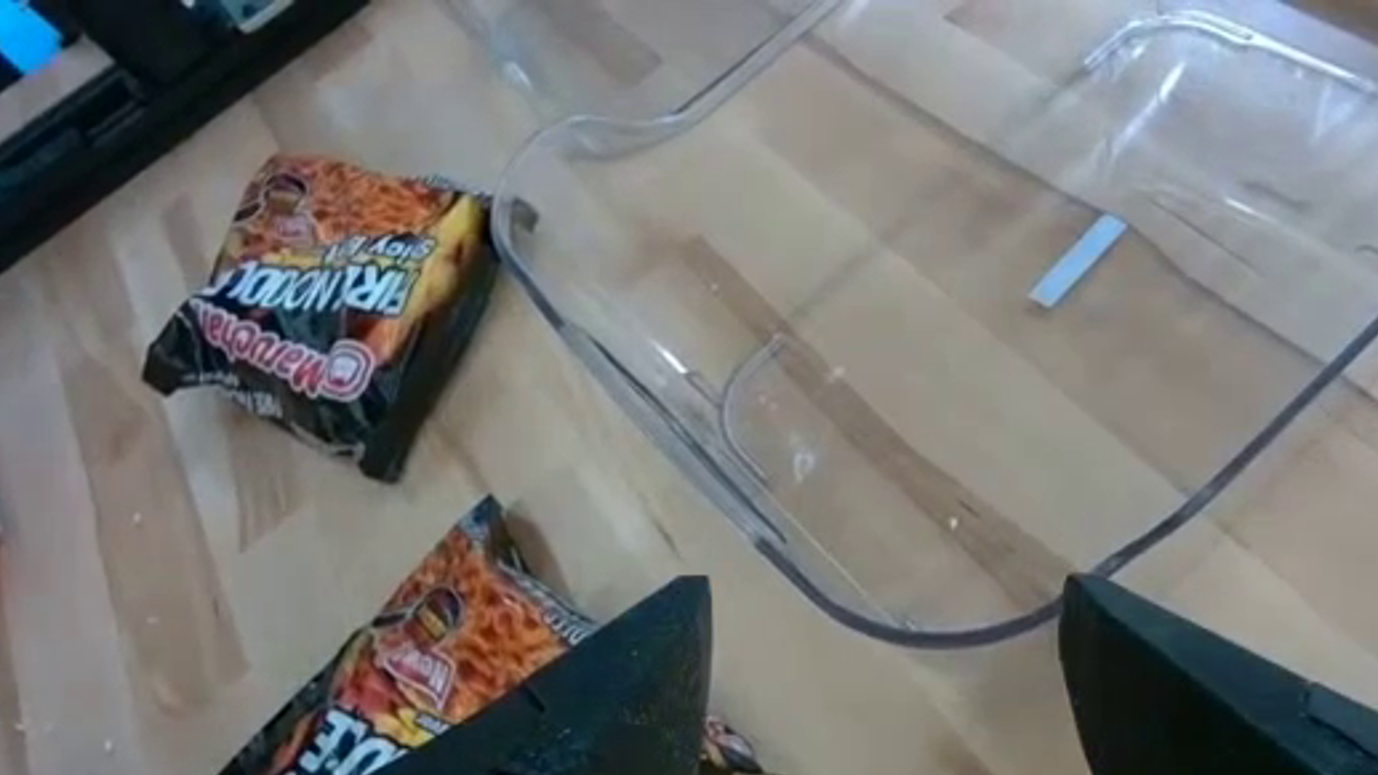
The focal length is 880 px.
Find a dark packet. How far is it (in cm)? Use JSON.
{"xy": [326, 296], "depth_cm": 32.4}
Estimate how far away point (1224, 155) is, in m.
0.281
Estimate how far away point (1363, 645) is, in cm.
20.8
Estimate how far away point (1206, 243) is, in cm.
26.9
